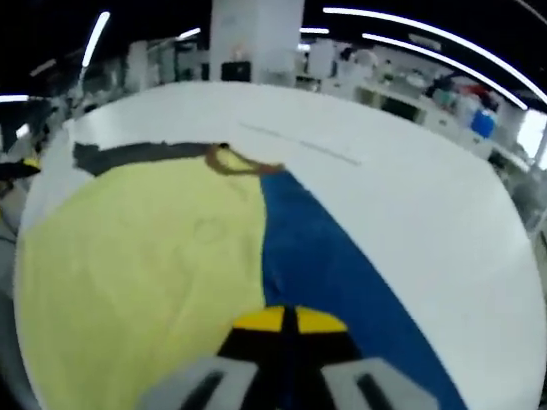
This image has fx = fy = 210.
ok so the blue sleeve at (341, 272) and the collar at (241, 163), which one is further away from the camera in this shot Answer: collar
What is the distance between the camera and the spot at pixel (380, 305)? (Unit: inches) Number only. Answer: 5.6
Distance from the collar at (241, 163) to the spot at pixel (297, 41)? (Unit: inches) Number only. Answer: 134.5
